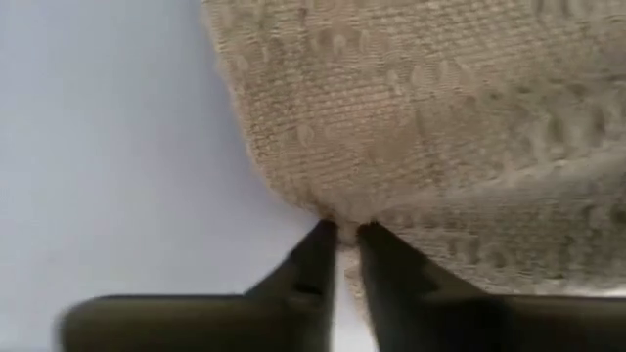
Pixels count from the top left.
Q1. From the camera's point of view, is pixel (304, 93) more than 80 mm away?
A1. yes

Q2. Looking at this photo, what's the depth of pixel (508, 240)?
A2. around 11.3 cm

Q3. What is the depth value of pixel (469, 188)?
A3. around 10.5 cm

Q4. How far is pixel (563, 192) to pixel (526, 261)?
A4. around 2.8 cm

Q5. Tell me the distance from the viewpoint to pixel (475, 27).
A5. around 9.2 cm

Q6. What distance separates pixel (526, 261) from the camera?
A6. around 11.4 cm

